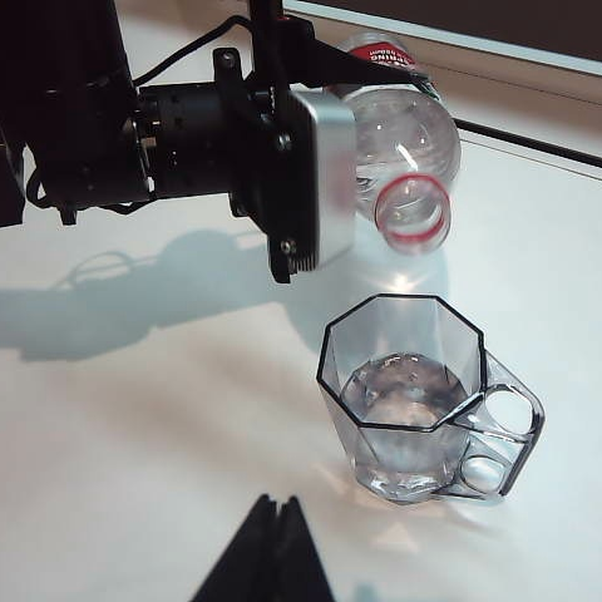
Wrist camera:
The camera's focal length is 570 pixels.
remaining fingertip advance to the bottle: 191 mm
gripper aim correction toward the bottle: 38 mm right and 6 mm up
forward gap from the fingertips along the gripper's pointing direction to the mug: 124 mm
